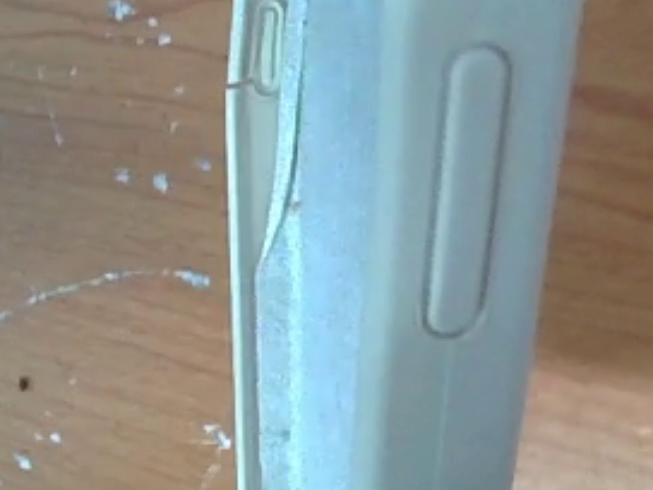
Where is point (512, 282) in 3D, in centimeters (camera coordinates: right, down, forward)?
(1.2, 0.2, 5.9)

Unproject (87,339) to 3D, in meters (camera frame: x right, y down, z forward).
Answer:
(-0.060, 0.024, 0.249)

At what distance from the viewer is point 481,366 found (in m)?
0.061

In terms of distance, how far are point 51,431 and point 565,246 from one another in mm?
152

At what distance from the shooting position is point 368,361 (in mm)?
63

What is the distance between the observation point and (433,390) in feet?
0.203

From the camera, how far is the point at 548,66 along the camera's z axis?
0.054 meters

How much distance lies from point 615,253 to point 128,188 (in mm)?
123

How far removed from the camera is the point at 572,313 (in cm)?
17.5

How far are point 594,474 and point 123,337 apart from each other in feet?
0.403

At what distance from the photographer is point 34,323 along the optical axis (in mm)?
259

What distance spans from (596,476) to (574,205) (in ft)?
0.171

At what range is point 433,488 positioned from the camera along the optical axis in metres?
0.065

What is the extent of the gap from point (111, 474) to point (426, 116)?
21.2 centimetres

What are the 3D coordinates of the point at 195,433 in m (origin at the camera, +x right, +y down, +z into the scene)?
(-0.031, 0.045, 0.230)

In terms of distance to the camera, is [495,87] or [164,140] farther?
[164,140]

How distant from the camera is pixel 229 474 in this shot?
22.5cm

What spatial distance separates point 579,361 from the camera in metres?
0.175

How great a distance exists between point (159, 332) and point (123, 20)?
0.250 feet
